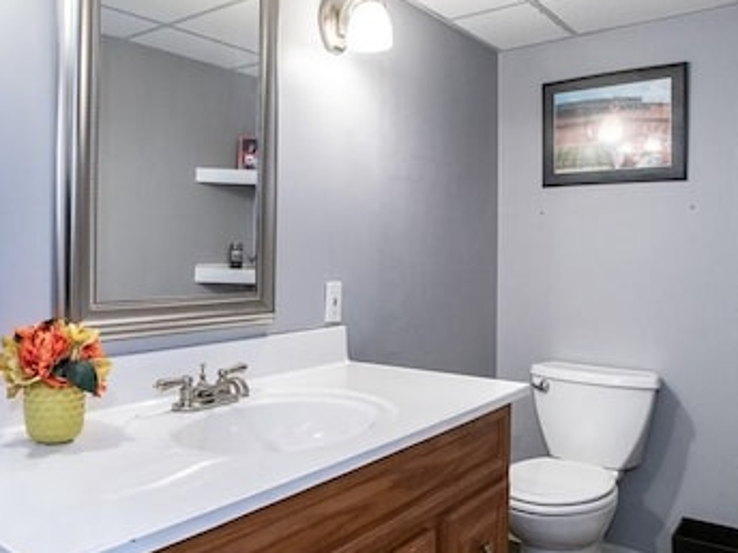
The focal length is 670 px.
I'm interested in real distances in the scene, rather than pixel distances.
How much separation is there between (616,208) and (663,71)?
1.66 feet

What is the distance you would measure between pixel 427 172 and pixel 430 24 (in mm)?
521

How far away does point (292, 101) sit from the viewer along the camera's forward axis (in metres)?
1.82

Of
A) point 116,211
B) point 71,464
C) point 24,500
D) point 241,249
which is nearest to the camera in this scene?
point 24,500

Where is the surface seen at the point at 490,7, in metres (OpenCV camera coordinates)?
(0.40, -0.92, 2.39)

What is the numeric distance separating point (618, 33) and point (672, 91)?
30 cm

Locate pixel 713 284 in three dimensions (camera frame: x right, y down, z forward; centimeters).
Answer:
(117, 3, 254)

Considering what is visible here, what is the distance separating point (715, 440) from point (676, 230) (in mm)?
749

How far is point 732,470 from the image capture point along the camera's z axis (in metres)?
2.53

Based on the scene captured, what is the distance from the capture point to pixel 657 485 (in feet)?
8.68

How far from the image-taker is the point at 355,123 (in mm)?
2056

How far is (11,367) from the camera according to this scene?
1.03 m

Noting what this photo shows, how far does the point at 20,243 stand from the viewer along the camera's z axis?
3.87 feet

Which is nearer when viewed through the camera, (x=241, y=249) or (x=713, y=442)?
(x=241, y=249)

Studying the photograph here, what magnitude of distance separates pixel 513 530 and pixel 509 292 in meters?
1.06

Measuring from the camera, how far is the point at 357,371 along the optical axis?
74.3 inches

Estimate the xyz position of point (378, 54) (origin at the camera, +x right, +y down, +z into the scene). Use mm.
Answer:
(19, -702, 2154)

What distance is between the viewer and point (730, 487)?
2.53 metres

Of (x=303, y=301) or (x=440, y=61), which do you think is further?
(x=440, y=61)

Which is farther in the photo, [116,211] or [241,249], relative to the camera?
[241,249]

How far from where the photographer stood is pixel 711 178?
2541 mm

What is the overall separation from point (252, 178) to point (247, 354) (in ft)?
1.46

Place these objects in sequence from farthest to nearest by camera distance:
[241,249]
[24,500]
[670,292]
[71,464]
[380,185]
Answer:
[670,292], [380,185], [241,249], [71,464], [24,500]
